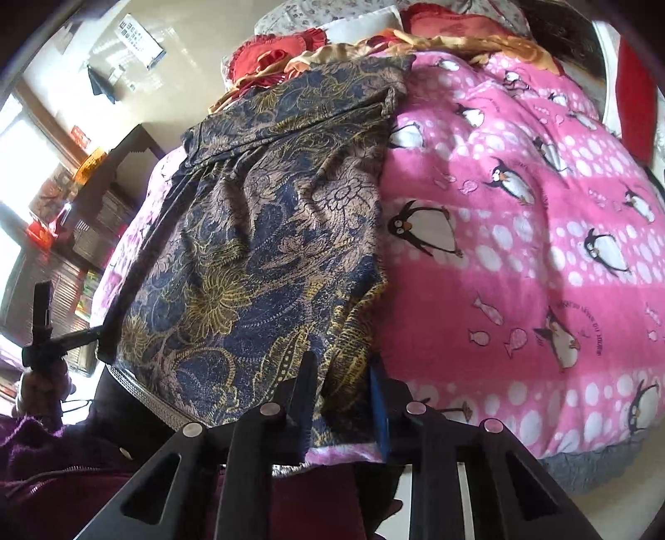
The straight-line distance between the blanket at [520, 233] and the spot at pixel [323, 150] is 8.6 inches.
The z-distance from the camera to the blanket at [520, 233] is 6.2 inches.
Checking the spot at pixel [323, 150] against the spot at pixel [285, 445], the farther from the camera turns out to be the spot at pixel [323, 150].
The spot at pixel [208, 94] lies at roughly 41.4 inches from the camera.
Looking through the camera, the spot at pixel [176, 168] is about 18.2 inches away.
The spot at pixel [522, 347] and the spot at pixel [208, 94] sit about 70.5 inches from each other.
